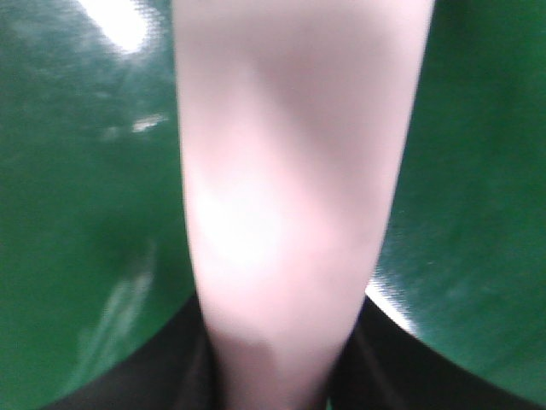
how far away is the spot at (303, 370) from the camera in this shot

Somewhere near 70 millimeters.

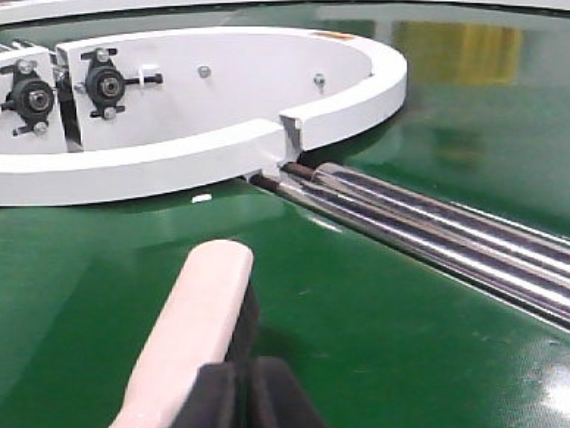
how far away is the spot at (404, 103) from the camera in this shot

Somewhere near 852 millimeters.

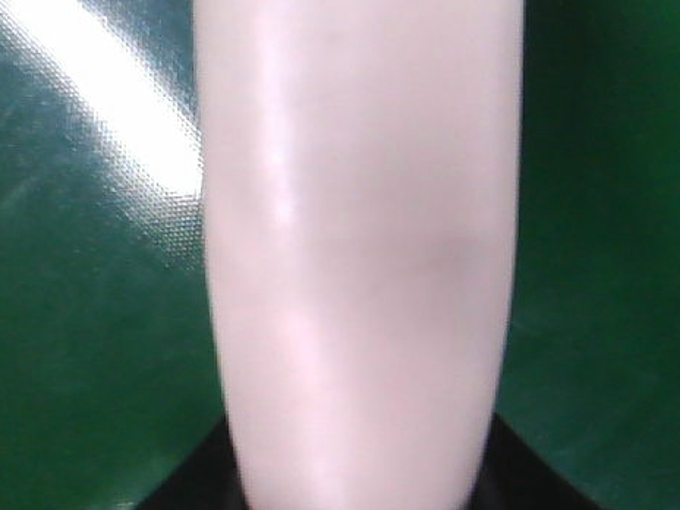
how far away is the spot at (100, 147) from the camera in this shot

Somewhere near 163 millimeters.

